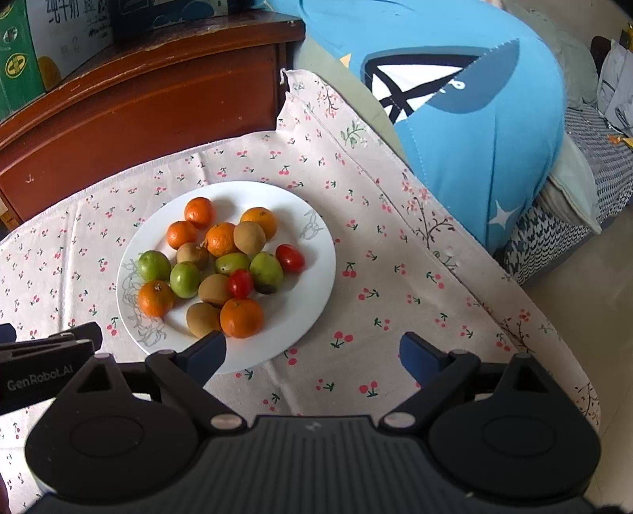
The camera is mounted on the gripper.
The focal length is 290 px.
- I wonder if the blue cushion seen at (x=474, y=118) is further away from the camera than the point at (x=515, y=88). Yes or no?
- yes
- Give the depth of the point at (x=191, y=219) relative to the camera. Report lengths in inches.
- 10.3 in
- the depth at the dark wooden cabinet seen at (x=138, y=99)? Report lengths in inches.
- 10.3 in
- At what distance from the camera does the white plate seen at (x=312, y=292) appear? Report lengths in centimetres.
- 23.7 cm
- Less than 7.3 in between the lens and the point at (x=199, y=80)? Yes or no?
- no
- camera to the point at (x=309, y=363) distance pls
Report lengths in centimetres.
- 21.3 cm
